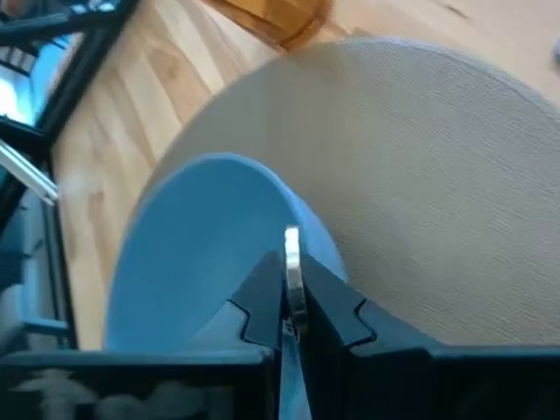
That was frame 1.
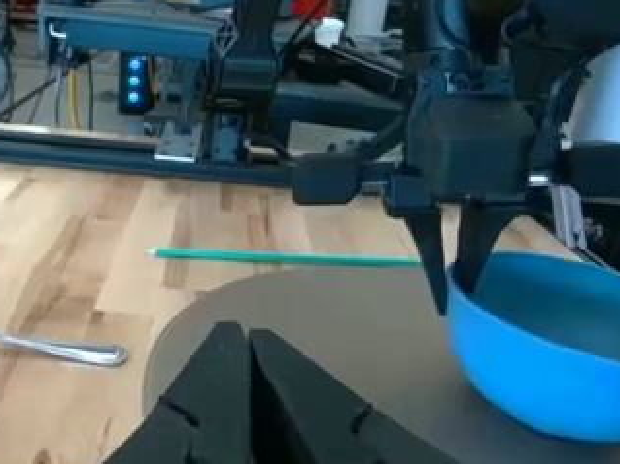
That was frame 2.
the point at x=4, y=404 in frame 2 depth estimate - 27 cm.
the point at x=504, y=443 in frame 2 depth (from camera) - 32 cm.
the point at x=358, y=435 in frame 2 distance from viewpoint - 7 cm.
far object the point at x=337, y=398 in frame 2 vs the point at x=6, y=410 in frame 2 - The point at x=6, y=410 in frame 2.
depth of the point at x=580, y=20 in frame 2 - 28 cm.
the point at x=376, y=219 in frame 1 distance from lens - 21 cm.
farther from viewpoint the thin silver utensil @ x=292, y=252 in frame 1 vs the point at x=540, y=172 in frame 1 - The point at x=540, y=172 in frame 1.
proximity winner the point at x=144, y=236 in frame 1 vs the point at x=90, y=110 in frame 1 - The point at x=144, y=236 in frame 1.
